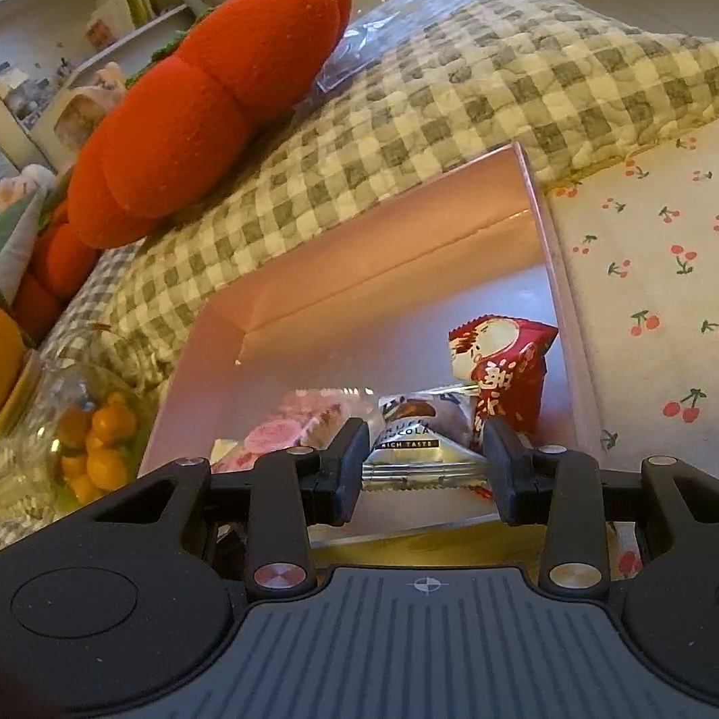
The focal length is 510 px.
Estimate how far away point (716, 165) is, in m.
0.24
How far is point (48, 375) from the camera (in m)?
0.32
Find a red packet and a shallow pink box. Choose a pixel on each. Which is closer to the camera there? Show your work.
Red packet: at (500, 354), depth ≈ 18.6 cm
Shallow pink box: at (361, 306), depth ≈ 31.6 cm
Comparison: 18.6 < 31.6
Closer: red packet
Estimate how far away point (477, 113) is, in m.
0.30
